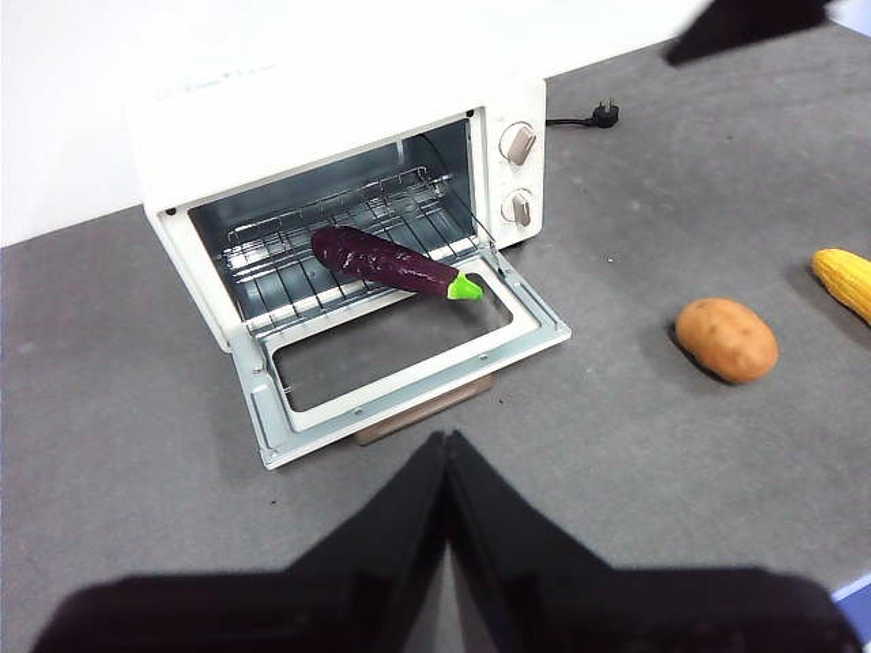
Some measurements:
grip width for the elongated dark purple eggplant ... 39 millimetres
the elongated dark purple eggplant longest visible dimension ... 173 millimetres
depth reading for the elongated dark purple eggplant ... 566 millimetres
